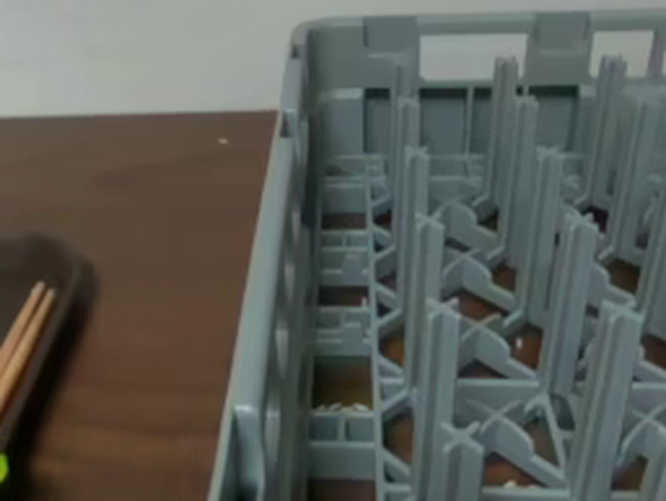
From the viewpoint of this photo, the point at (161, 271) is 43.4 cm away.
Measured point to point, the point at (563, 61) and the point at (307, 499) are 29.2 cm apart.
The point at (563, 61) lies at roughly 47.2 cm from the camera.
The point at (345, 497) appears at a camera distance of 29.9 cm.
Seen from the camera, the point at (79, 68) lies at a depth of 59.3 cm.
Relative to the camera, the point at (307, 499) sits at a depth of 29.7 cm.
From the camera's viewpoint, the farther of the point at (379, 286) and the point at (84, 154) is the point at (84, 154).
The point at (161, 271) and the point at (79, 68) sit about 23.3 cm from each other.
